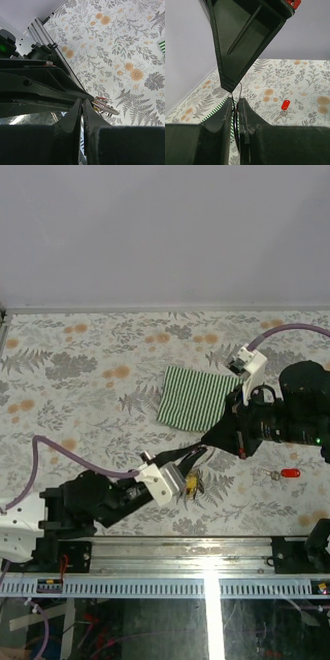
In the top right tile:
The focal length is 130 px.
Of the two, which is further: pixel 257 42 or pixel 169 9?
pixel 169 9

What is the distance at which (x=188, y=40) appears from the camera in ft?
2.504

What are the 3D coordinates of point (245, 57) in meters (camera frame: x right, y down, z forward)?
(-0.002, -0.022, 0.123)

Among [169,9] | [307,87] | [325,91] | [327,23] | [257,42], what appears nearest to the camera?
[257,42]

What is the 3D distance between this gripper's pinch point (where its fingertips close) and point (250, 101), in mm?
437

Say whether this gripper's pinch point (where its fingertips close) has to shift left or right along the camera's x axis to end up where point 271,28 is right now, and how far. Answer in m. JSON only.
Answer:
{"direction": "right", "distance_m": 0.035}

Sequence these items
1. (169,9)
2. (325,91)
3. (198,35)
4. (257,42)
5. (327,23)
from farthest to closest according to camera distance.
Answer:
(198,35), (169,9), (327,23), (325,91), (257,42)

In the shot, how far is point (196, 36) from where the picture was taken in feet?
2.629

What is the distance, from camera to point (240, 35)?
0.115 meters

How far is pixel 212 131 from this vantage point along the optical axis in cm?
3.9

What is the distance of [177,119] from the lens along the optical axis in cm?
64.0

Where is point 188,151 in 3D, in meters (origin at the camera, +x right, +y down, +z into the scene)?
(-0.013, 0.015, 0.028)

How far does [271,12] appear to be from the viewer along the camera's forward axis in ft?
0.356

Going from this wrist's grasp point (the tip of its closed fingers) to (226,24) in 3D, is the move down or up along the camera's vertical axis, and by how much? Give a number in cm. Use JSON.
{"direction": "up", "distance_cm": 7.0}

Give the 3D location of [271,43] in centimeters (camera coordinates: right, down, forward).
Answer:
(13.3, -22.0, 77.2)

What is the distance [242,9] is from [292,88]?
0.492 m

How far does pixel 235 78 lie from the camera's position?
12.5cm

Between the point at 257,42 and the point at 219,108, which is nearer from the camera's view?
the point at 257,42

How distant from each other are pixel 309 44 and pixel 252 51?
64.3 cm

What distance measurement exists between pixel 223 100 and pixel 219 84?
0.485 ft

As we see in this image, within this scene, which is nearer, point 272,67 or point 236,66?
point 236,66

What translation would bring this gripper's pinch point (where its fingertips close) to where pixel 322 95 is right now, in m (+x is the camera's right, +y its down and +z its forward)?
(0.282, 0.027, 0.342)

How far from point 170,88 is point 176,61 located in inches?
6.04

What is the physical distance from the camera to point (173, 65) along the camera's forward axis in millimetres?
707

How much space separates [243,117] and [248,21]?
3.08 inches

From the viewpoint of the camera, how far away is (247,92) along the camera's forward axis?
628 millimetres

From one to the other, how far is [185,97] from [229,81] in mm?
752
